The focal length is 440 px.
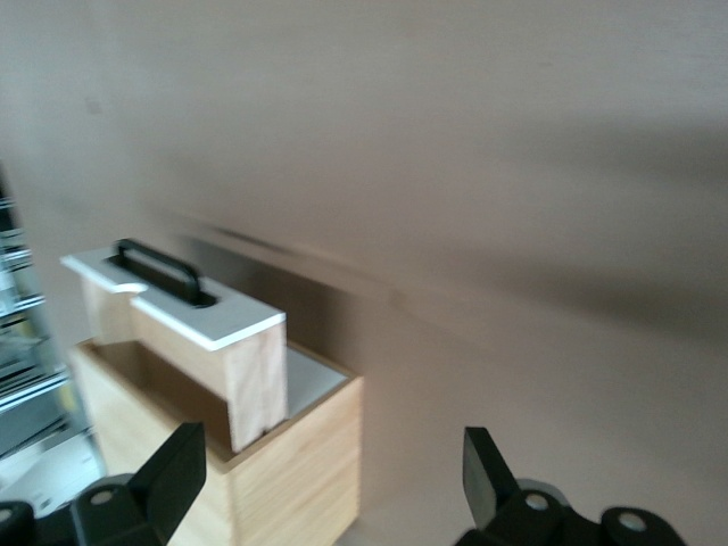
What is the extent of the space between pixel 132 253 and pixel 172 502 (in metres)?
0.446

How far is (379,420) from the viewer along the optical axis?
549mm

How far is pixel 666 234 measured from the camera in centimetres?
30.4

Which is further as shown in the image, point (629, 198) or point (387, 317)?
point (387, 317)

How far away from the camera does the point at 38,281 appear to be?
1.324 m

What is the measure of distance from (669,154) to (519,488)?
276 millimetres

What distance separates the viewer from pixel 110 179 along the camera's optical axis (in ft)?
2.668

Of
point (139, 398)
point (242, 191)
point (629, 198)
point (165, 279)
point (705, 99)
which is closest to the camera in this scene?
point (705, 99)

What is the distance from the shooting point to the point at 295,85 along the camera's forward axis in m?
0.473

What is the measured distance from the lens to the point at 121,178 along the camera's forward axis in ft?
2.585

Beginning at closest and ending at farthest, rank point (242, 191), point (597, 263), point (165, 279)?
point (597, 263) < point (165, 279) < point (242, 191)

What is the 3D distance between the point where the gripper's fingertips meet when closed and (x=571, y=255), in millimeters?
264

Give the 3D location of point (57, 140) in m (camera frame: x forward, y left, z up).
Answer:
(0.915, 0.650, 0.283)

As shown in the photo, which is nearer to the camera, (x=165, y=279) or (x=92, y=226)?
(x=165, y=279)

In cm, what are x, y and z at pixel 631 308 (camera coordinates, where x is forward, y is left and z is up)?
(33.2, -20.1, -2.6)

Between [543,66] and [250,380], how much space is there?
363 mm

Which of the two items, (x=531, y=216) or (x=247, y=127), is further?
(x=247, y=127)

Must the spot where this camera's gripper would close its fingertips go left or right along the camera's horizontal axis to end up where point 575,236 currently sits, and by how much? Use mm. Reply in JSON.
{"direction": "right", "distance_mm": 173}

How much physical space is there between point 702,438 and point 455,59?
0.351 m

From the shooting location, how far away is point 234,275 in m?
0.653

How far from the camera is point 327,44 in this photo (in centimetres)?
43.2

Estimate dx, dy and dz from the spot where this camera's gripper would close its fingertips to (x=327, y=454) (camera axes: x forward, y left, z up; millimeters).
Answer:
(368, 38, -158)

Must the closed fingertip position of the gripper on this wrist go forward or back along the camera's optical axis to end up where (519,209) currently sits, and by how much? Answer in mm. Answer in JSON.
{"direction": "forward", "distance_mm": 199}

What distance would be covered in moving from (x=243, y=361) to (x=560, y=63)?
0.355 meters

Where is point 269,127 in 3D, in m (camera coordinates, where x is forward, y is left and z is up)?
(0.518, 0.115, 0.173)

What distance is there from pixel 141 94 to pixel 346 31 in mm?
415

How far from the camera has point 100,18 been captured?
0.674 metres
